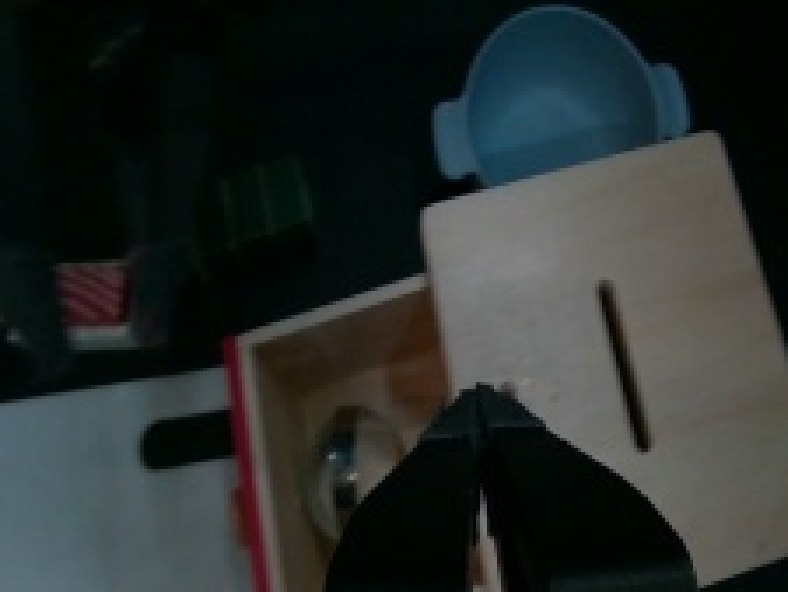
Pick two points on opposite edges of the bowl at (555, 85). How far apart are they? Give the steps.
Actual size ≈ 13.8 cm
Opposite edges: (433, 118), (646, 61)
Size in pixels = sqrt((646 - 433)^2 + (118 - 61)^2) = 220 px
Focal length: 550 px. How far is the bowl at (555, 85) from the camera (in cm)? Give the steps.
Depth = focal length * actual size / size in pixels = 550 * 13.8 / 220 = 34.5 cm
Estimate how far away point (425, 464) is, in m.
0.10
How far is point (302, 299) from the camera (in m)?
0.35
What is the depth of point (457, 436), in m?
0.11
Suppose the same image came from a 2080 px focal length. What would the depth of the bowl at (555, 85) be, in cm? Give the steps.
Depth = focal length * actual size / size in pixels = 2080 * 13.8 / 220 = 130.5 cm
